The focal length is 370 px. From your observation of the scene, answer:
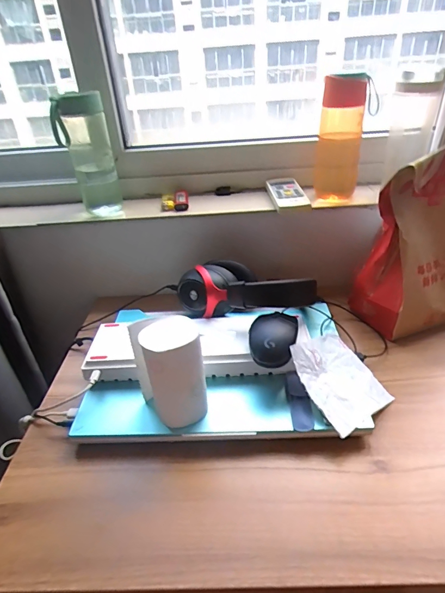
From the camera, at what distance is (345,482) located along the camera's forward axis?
0.396 meters

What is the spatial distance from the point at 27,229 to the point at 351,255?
1.854 ft

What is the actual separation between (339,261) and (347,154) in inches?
7.18

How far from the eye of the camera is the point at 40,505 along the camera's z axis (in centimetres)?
38.8

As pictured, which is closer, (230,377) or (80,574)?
(80,574)

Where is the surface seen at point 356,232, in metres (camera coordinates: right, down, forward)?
(0.233, -0.112, 0.644)

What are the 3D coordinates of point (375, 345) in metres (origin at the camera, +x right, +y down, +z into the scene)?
(0.234, 0.075, 0.563)

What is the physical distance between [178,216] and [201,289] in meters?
0.174

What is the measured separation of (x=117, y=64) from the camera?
65.8 cm

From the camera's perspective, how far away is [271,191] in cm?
66.2

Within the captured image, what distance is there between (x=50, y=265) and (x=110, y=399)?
0.305 m

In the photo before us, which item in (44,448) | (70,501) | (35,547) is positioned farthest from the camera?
(44,448)

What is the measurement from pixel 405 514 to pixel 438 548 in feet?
0.115

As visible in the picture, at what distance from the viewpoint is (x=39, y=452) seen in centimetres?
44.1

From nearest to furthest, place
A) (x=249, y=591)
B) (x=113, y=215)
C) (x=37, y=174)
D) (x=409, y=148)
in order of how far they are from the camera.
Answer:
(x=249, y=591), (x=409, y=148), (x=113, y=215), (x=37, y=174)

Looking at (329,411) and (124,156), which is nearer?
(329,411)

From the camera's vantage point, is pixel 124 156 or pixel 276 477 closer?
pixel 276 477

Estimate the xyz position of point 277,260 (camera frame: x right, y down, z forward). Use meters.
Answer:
(0.104, -0.068, 0.700)

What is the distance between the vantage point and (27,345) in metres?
0.681

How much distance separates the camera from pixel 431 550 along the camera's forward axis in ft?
1.099

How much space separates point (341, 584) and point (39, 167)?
911mm

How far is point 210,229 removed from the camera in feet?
2.211

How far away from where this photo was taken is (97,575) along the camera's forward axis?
1.090 feet
